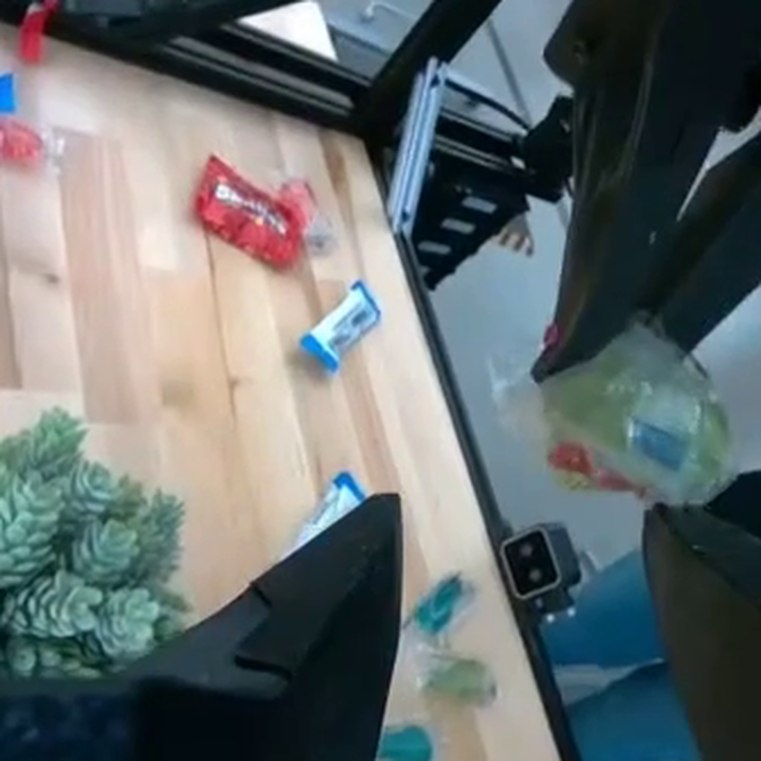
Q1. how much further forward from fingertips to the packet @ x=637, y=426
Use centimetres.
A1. 1.1

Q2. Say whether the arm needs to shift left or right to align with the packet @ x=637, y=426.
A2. right

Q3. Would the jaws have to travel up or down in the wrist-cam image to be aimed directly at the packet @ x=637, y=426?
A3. up

